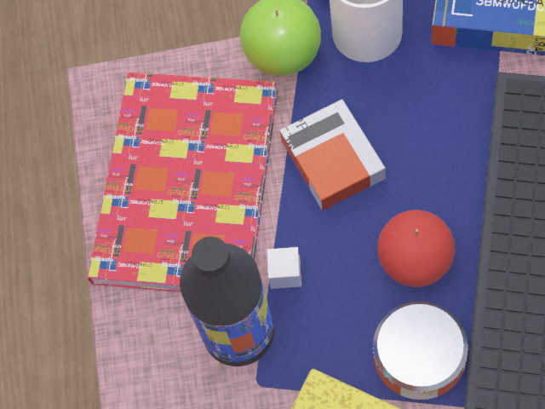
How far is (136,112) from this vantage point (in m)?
1.241

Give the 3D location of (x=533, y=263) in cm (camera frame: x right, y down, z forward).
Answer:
(24.4, 5.5, 113.7)

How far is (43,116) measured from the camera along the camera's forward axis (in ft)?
7.725

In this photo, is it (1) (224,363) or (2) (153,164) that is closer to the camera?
(1) (224,363)

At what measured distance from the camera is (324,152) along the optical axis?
3.919 feet

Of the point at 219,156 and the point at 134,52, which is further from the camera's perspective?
the point at 134,52

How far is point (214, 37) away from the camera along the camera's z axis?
2.394 metres

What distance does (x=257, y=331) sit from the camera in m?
1.080

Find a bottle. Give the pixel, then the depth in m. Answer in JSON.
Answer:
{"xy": [227, 302], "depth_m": 1.005}

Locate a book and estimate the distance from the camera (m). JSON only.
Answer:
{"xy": [181, 175], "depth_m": 1.206}

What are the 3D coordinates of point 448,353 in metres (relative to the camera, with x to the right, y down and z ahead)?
(0.157, 0.133, 1.091)

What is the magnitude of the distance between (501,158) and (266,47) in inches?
9.99

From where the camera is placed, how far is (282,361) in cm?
113.8

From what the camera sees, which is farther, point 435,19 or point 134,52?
point 134,52

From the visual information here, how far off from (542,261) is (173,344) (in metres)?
0.356

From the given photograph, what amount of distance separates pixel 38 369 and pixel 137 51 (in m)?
0.658

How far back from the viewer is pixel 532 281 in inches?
44.48

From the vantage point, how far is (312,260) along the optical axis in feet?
3.860

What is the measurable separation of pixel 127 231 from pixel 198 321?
180 millimetres
